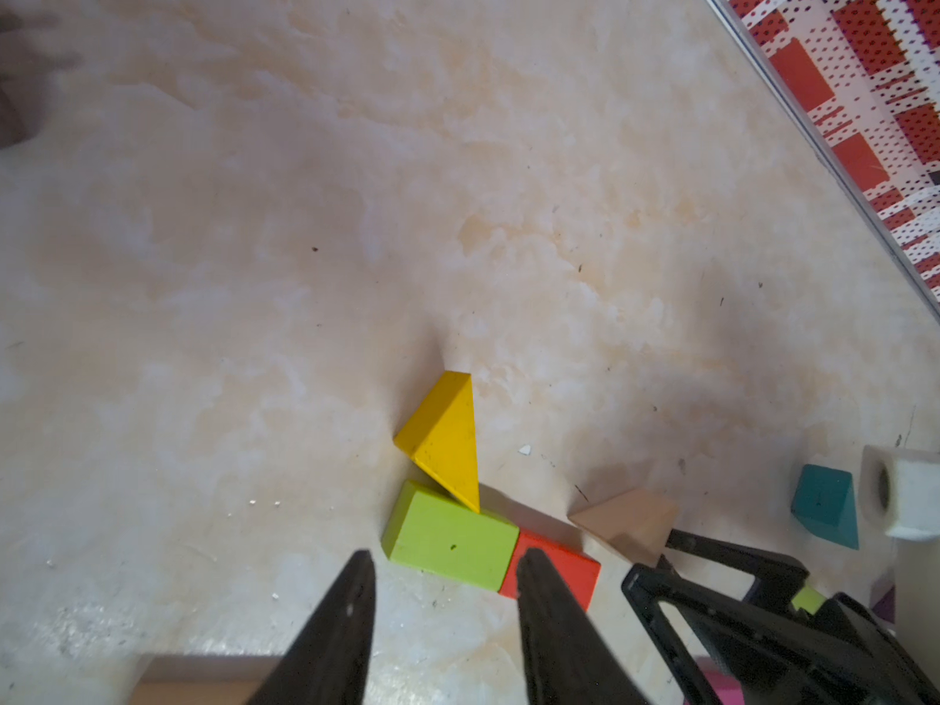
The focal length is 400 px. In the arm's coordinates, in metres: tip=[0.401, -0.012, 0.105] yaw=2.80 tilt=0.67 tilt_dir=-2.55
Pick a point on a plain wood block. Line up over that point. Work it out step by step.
Plain wood block: at (628, 522)
Spot straight below the gripper: (359, 479)
Gap right in the picture ≈ 0.139 m
Gap up in the picture ≈ -0.031 m
Picture right, in the arm's axes = (cos(yaw), sin(yaw)) = (cos(2.80), sin(2.80)) = (-0.942, 0.335)
Picture up, in the arm's axes = (-sin(yaw), cos(yaw)) = (-0.335, -0.942)
Move = gap right · picture right + gap up · picture up = 0.139 · (-0.942, 0.335) + (-0.031) · (-0.335, -0.942) = (-0.121, 0.076) m
Target = tip + move = (0.401, -0.012) + (-0.121, 0.076) = (0.280, 0.064) m
Length of the move = √((-0.121)² + 0.076²) = 0.143 m
Lined up before moving (within 0.02 m)? 0.143 ≥ 0.02, so no
